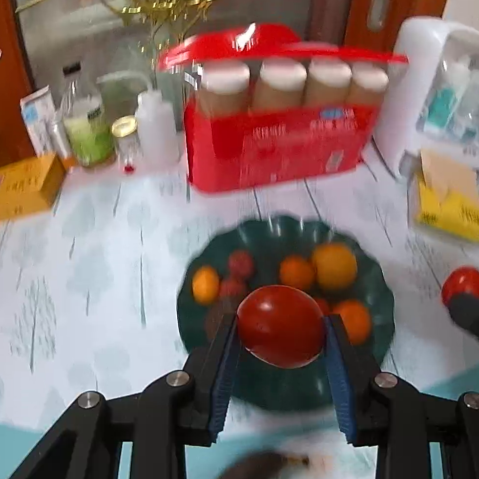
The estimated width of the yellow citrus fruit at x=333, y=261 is 4.8 cm.
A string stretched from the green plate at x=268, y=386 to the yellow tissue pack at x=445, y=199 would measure 34.9 cm.
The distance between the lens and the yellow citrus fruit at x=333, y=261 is 32.7 cm.
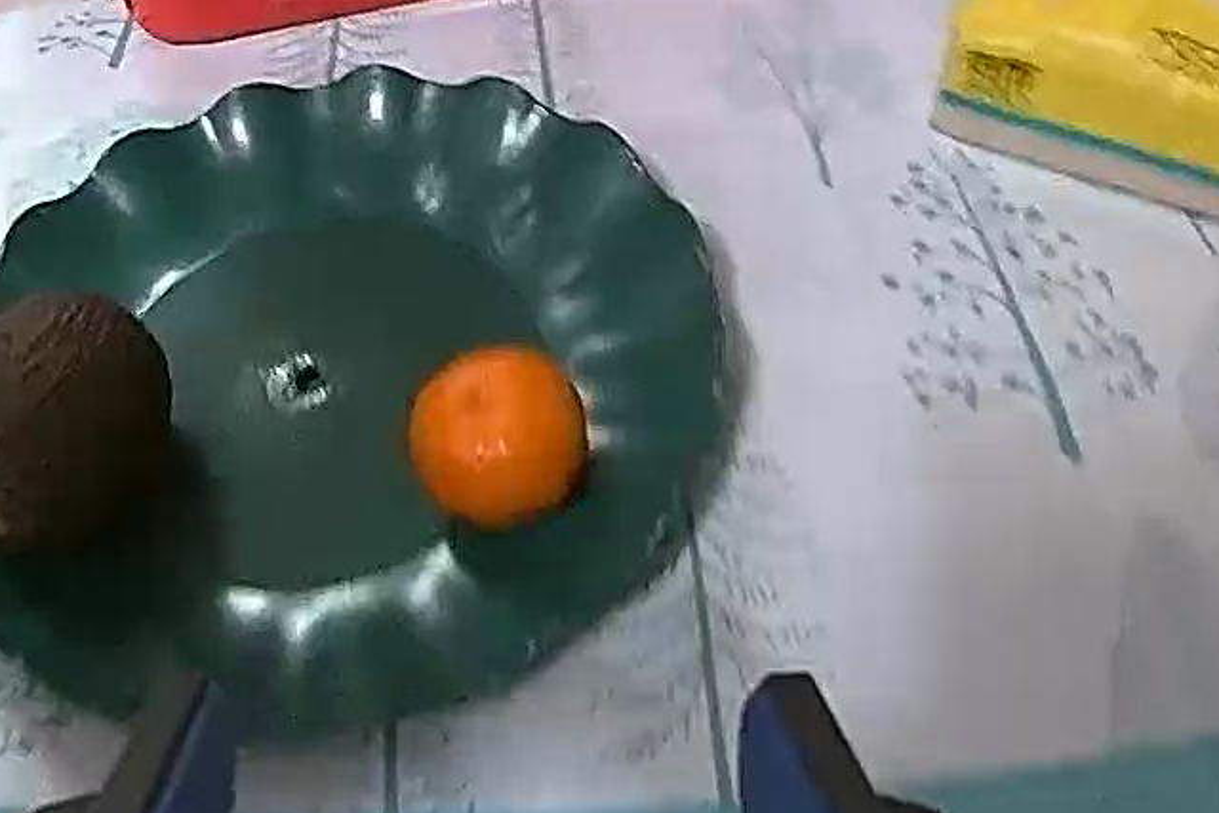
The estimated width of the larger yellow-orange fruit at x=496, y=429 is 4.5 cm.
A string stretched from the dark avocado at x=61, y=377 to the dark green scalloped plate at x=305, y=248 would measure 10.9 cm.
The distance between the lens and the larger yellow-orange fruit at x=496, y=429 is 28.8 cm.
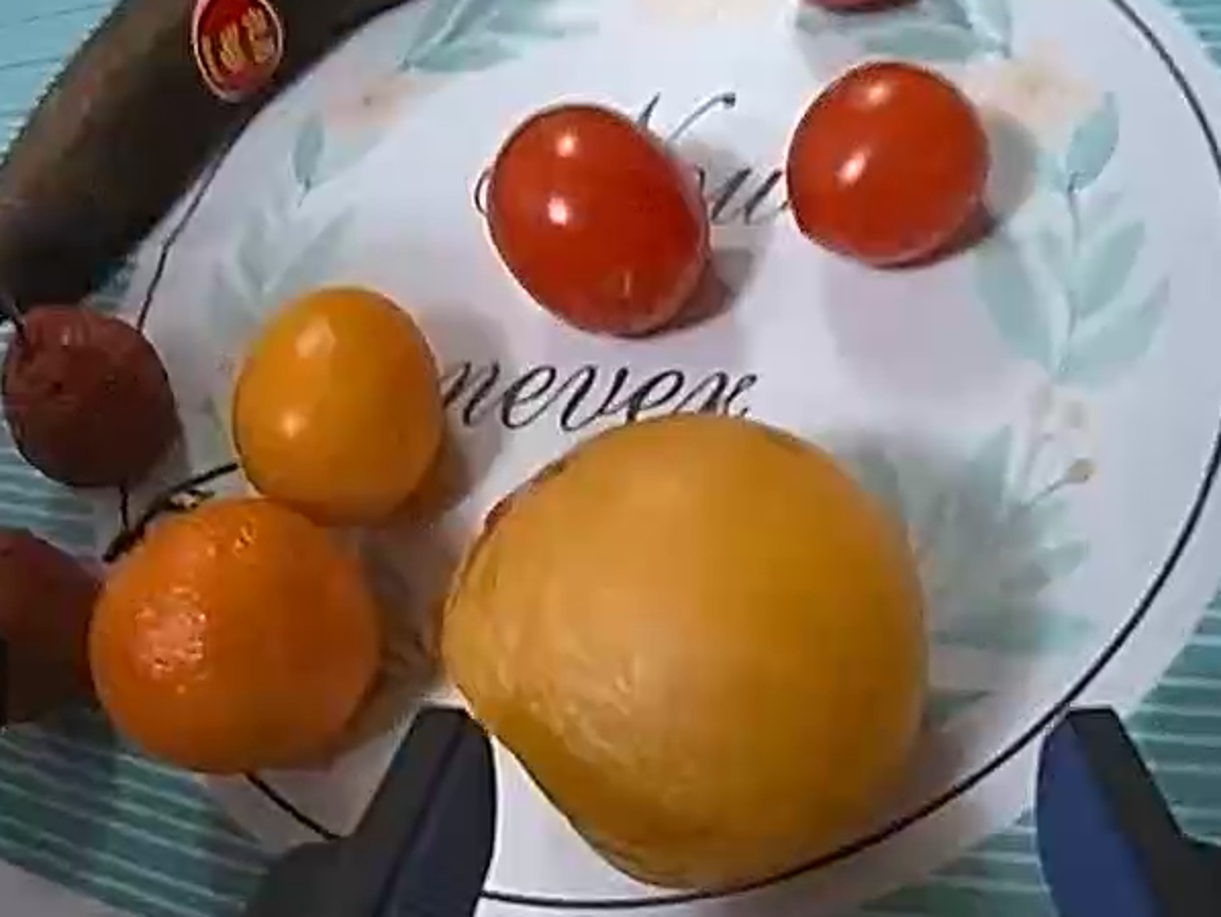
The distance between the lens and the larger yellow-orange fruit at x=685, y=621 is 11.9 cm.
